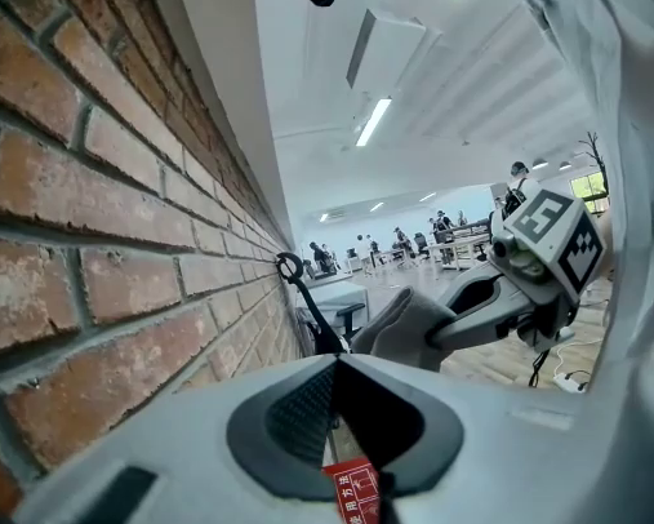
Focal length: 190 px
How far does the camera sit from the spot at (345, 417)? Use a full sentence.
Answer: The spot at (345, 417) lies at roughly 0.093 metres from the camera.
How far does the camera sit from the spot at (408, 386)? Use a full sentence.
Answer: The spot at (408, 386) lies at roughly 0.070 metres from the camera.
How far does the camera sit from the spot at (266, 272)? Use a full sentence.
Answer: The spot at (266, 272) lies at roughly 0.748 metres from the camera.
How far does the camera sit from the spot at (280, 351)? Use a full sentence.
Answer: The spot at (280, 351) lies at roughly 0.580 metres from the camera.
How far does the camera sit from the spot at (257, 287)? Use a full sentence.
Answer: The spot at (257, 287) lies at roughly 0.547 metres from the camera.
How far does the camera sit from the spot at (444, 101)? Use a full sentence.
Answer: The spot at (444, 101) lies at roughly 2.474 metres from the camera.
